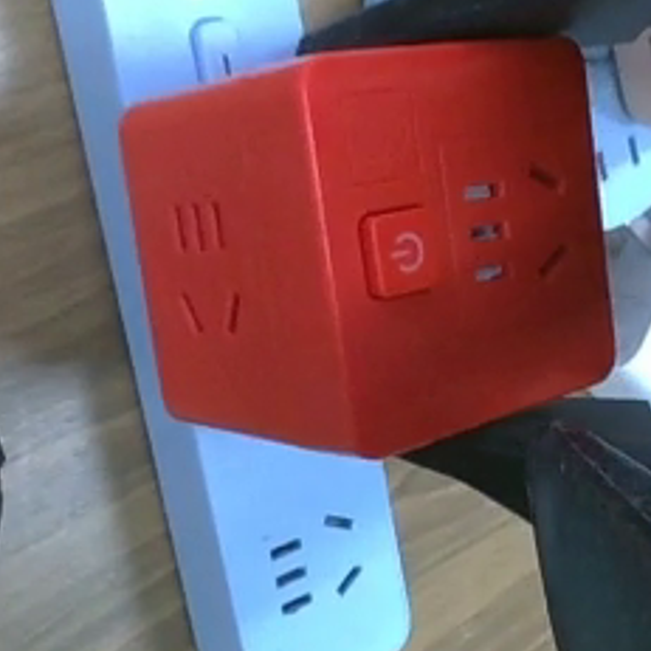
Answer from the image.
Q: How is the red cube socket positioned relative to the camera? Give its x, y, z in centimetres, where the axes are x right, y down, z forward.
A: [0.9, -1.1, 15.7]
